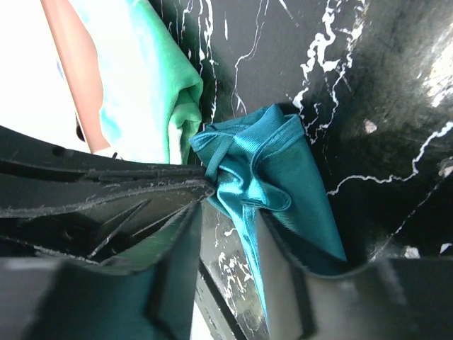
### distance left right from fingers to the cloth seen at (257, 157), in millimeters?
Right by 14 millimeters.

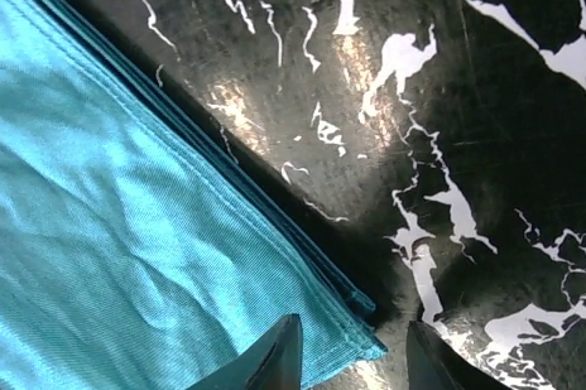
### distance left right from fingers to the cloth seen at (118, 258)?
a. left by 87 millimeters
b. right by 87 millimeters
a

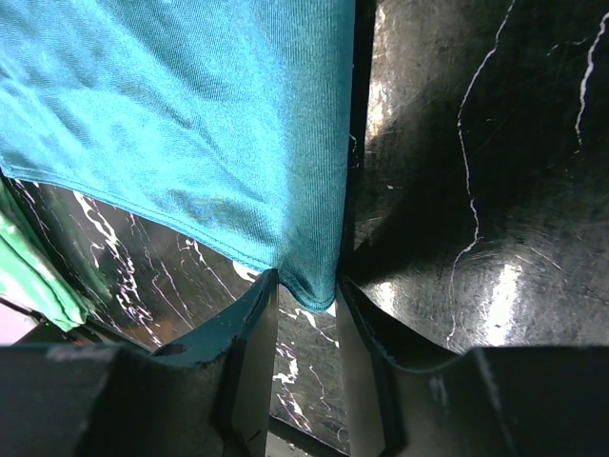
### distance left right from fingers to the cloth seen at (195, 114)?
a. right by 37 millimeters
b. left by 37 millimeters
b

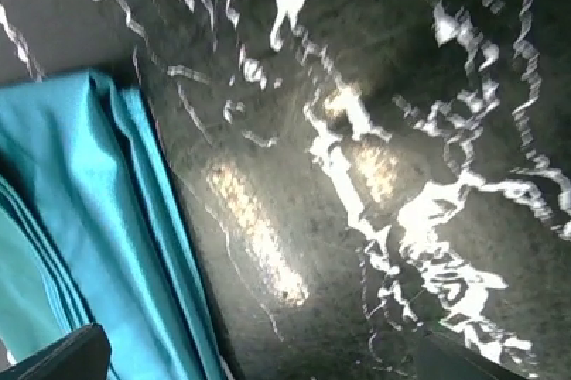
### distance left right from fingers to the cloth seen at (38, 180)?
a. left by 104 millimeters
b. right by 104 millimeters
a

